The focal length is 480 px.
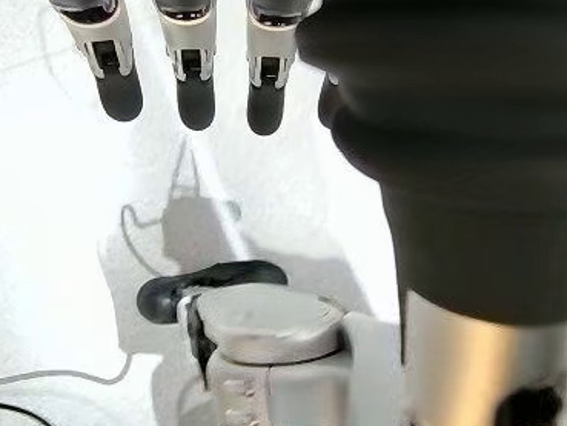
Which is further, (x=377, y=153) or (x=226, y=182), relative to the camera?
(x=226, y=182)

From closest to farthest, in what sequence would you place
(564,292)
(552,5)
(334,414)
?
1. (552,5)
2. (564,292)
3. (334,414)

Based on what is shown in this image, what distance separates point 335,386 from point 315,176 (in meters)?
0.43

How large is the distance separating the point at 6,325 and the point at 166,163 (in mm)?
280

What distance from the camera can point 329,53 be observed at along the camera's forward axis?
68 millimetres

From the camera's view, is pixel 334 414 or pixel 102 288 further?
pixel 102 288

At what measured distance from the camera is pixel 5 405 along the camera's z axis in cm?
54.9

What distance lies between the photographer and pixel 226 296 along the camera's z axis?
351 millimetres

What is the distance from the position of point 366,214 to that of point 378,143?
628 millimetres

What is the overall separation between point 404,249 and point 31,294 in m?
0.59

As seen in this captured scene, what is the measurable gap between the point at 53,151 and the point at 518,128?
604 millimetres

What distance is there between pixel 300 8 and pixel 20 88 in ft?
1.78

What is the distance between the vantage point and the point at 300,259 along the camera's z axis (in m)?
0.66

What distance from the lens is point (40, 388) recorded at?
1.842 feet

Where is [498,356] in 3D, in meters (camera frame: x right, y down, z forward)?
(0.035, 0.024, 0.083)

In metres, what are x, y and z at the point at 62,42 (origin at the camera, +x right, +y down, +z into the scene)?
(-0.275, -0.213, 0.579)

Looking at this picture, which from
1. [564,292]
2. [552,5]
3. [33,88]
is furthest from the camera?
[33,88]

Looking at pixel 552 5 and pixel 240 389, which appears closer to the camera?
pixel 552 5

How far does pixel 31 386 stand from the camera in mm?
558

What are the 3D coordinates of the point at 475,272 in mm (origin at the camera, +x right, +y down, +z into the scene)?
(29, 9, 77)

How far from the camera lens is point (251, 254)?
0.64m

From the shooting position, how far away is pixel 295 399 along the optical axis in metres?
0.27

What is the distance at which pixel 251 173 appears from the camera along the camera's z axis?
64.3cm
